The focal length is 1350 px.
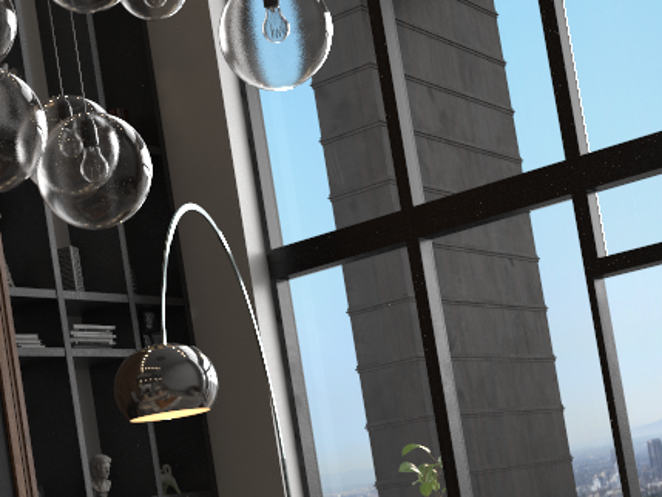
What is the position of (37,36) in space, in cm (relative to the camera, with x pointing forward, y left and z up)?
(720, 154, 110)

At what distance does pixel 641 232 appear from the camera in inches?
242

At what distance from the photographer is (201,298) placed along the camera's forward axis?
712cm

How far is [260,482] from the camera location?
683cm

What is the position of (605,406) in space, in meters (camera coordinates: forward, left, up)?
(6.16, -1.23, -0.72)

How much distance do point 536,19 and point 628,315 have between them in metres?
18.3

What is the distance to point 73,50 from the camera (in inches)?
278

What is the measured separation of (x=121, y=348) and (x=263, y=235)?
38.3 inches

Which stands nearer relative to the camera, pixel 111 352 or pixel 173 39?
pixel 111 352

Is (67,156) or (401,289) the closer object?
(67,156)

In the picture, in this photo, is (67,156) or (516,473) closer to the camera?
(67,156)

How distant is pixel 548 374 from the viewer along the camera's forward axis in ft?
20.7

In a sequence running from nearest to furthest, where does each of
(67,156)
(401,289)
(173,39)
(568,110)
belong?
1. (67,156)
2. (568,110)
3. (401,289)
4. (173,39)

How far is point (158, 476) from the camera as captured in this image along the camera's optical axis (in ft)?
21.7

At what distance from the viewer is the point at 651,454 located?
77.8 feet

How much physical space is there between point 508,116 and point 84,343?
7.47ft

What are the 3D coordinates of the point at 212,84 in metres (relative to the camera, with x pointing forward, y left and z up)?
(7.18, 0.62, 0.84)

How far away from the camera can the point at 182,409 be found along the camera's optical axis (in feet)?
13.0

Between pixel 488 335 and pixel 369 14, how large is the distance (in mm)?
1688

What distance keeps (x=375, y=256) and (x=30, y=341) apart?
1803 millimetres

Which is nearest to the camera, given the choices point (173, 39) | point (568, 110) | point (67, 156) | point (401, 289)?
point (67, 156)

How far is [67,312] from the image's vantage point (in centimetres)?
674

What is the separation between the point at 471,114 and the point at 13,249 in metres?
2.29
